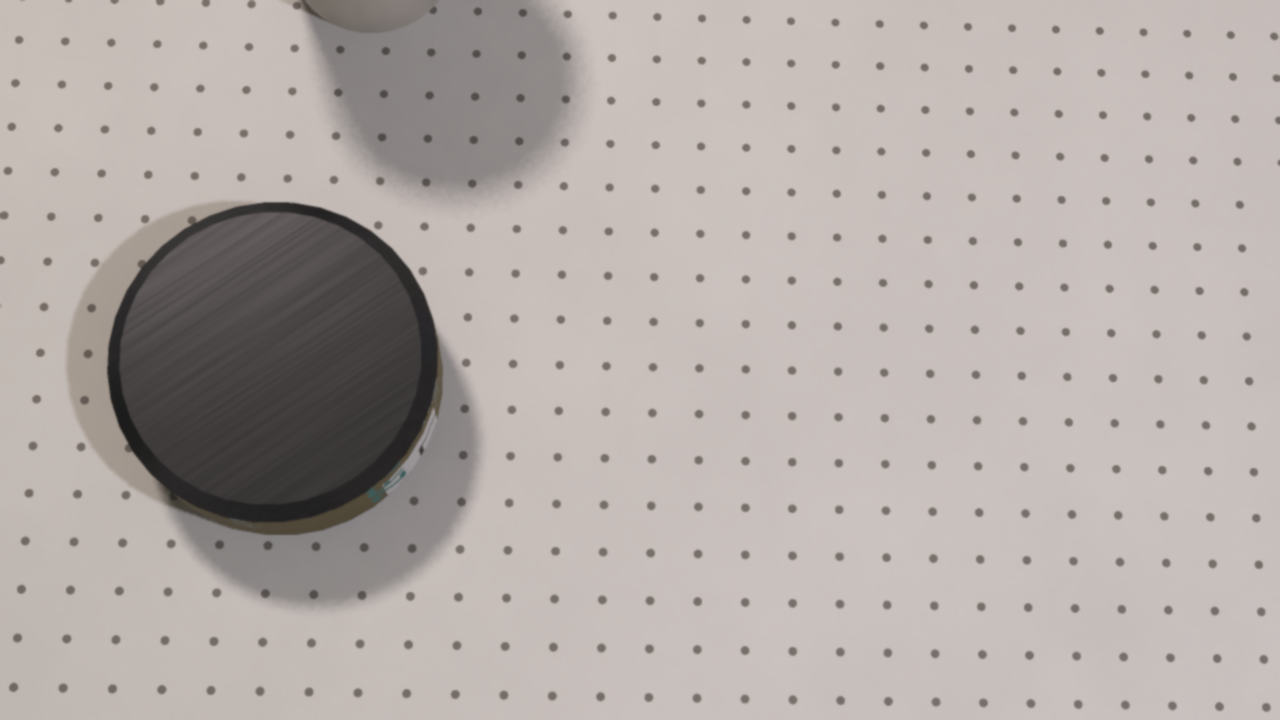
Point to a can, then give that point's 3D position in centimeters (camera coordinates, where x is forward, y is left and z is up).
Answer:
[276, 368], at (50.6, 9.3, -0.2)

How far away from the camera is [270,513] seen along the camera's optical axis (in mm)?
500

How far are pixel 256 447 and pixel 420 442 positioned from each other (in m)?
0.044

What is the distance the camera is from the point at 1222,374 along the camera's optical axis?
55.4cm

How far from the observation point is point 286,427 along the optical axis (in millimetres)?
503

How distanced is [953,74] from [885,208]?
0.150ft

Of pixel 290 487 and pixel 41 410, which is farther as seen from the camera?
pixel 41 410

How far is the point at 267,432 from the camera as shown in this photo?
19.77 inches

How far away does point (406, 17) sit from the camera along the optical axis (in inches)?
21.86

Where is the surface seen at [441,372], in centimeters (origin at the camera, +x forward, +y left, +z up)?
(53.1, 5.3, -0.3)

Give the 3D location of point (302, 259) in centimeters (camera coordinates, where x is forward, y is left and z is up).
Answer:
(51.2, 8.8, 2.6)

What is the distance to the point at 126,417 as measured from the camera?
50.2 centimetres

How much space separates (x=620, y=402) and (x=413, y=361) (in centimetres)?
6.5

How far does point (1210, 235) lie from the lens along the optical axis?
0.563 metres

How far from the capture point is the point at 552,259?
552mm

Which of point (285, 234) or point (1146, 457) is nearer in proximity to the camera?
point (285, 234)

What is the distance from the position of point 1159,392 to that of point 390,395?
21.5 centimetres
